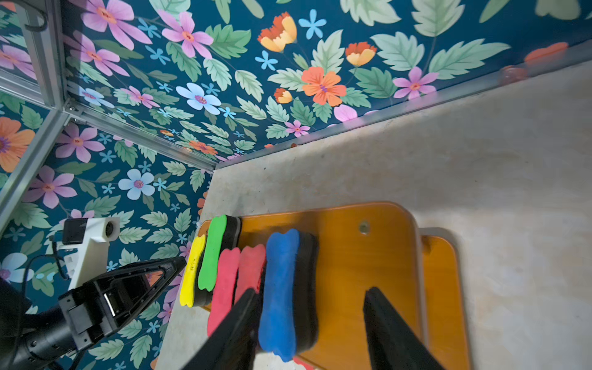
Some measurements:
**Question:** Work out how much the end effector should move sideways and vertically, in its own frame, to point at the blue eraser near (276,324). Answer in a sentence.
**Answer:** The sideways and vertical offset from the gripper's axis to the blue eraser near (276,324) is 1.9 cm to the left and 4.7 cm down.

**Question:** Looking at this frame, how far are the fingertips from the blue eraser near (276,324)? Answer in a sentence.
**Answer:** Right now, the blue eraser near (276,324) is 5.4 cm from the gripper tips.

